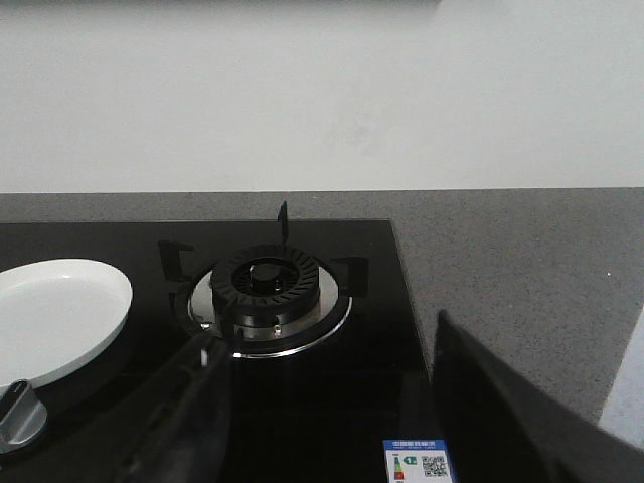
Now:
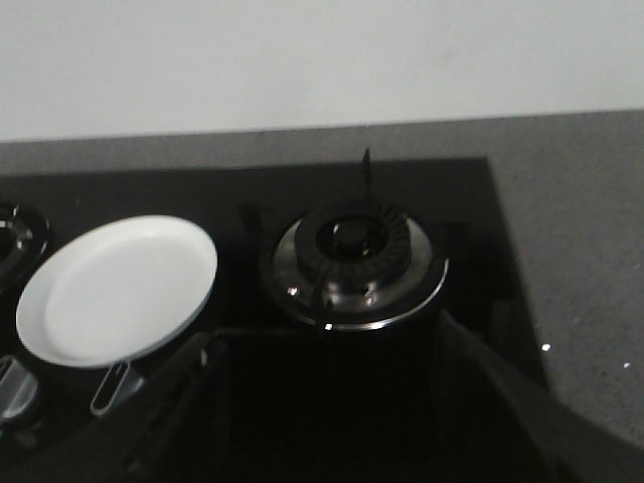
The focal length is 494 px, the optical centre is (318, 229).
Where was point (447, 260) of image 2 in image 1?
[351, 298]
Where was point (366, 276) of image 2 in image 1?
[277, 307]
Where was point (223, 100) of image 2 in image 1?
[154, 162]
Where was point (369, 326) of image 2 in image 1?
[276, 354]
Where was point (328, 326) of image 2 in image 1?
[237, 355]
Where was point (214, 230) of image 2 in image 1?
[132, 275]
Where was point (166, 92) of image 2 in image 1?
[98, 151]
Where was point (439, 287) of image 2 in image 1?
[343, 321]
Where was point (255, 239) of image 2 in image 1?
[173, 282]
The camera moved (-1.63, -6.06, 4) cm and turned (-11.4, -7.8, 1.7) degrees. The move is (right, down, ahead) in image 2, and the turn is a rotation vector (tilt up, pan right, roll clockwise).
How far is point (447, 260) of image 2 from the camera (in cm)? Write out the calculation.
Same point in image 1: (351, 298)
Lens distortion: small
Corrected for the turn = (351, 298) rotated by (11.4, 7.8, -1.7) degrees = (420, 197)
Disparity in y = 197 - 260 = -63 px
Pixels from centre = 197 - 229 = -32 px
Depth = (focal length * move down - pixels from centre * move ahead) / disparity = (494 * (-6.06) - (-32) * 4) / (-63) = (-2993.64 - (-128)) / (-63) = -2865.64 / (-63) = 45.5 cm
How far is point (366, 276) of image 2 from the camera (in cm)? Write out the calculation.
Same point in image 1: (277, 307)
Lens distortion: small
Corrected for the turn = (277, 307) rotated by (11.4, 7.8, -1.7) degrees = (346, 208)
Disparity in y = 208 - 276 = -68 px
Pixels from centre = 208 - 229 = -21 px
Depth = (focal length * move down - pixels from centre * move ahead) / disparity = (494 * (-6.06) - (-21) * 4) / (-68) = (-2993.64 - (-84)) / (-68) = -2909.64 / (-68) = 42.8 cm
